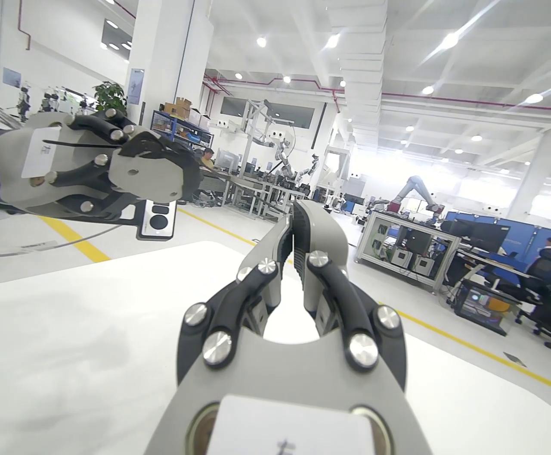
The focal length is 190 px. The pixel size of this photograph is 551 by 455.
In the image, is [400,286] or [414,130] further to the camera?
[414,130]

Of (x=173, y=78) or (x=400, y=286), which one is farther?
(x=173, y=78)

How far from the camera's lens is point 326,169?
6.555 m

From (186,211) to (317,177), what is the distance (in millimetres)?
4433

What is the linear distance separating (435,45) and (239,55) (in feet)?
15.551

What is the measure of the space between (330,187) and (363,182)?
118.9 cm

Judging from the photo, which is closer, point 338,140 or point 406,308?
point 406,308

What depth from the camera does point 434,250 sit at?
121.47 inches

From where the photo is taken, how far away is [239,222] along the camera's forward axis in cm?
349.7

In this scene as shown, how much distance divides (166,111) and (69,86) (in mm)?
3183

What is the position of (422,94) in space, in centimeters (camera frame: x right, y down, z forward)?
(335.5, -304.3, 491.9)

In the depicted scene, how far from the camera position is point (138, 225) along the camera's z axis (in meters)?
0.223

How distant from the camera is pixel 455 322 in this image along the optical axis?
2215 mm

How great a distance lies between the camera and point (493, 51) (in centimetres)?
353.5

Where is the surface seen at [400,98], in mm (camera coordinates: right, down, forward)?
(2990, -3141, 5260)

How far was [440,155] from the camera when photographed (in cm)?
624.9

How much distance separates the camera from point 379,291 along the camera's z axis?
2.419 metres
